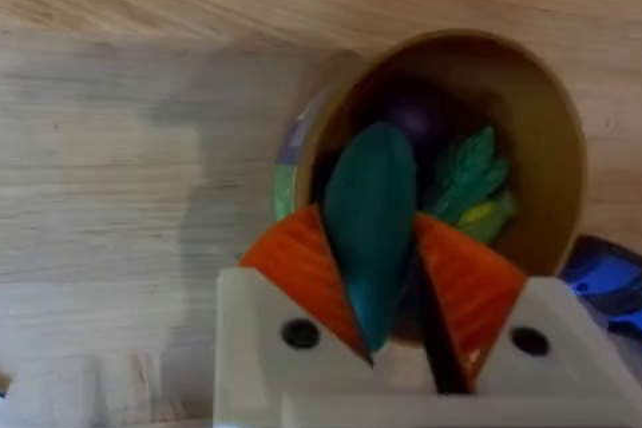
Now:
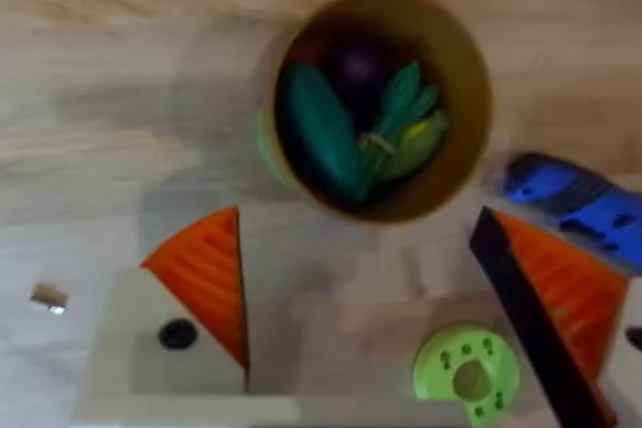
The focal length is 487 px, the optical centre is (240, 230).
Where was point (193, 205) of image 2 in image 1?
[186, 271]
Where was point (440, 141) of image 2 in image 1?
[507, 226]
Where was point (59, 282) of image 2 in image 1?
[2, 362]
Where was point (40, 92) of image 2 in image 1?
[0, 114]
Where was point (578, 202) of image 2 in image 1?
[637, 303]
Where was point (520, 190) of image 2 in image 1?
[574, 285]
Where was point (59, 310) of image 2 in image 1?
out of view
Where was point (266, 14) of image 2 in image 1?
[298, 40]
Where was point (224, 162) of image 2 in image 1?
[229, 220]
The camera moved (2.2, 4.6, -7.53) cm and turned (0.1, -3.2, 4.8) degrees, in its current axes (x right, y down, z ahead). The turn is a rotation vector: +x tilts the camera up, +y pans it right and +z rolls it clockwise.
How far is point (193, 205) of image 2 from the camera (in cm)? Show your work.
Same point in image 1: (186, 271)
Lens distortion: small
Corrected for the turn = (186, 271) rotated by (-0.1, 3.2, -4.8) degrees = (217, 275)
Parallax in y = 275 − 205 = 70 px
Pixels from centre = 275 − 230 = 45 px
Depth = (focal length × move down − pixels from centre × move ahead) ÷ parallax = (487 × 4.6 − 45 × (-7.53)) ÷ 70 = (2240.2 − (-338.85)) ÷ 70 = 2579.05 ÷ 70 = 36.8 cm
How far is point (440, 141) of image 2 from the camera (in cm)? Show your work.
Same point in image 1: (507, 226)
Lens distortion: small
Corrected for the turn = (507, 226) rotated by (-0.1, 3.2, -4.8) degrees = (542, 202)
Parallax in x = 542 − 440 = 102 px
Pixels from centre = 542 − 240 = 302 px
Depth = (focal length × move right − pixels from centre × move ahead) ÷ parallax = (487 × 2.2 − 302 × (-7.53)) ÷ 102 = (1071.4 − (-2274.06)) ÷ 102 = 3345.46 ÷ 102 = 32.8 cm
